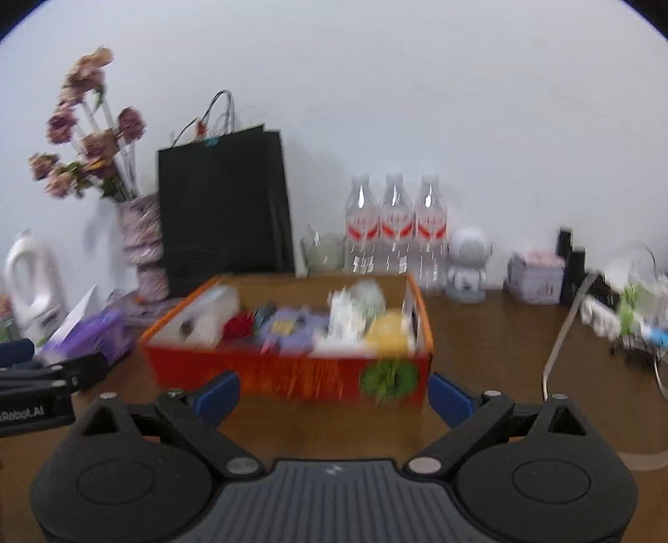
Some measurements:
Does the surface at column 191, row 71 sit beyond the 20 cm mark from the camera?
Options: No | Yes
=> Yes
Give an estimate of the distance between the surface at column 467, row 144 and the surface at column 140, row 332.
Options: 128 cm | 69 cm | 235 cm
=> 69 cm
From the camera, how far is the surface at column 293, row 102?
Options: 51 cm | 29 cm | 17 cm | 10 cm
=> 51 cm
Estimate the camera's range to the surface at column 467, row 144.
Options: 49 cm | 31 cm
=> 49 cm
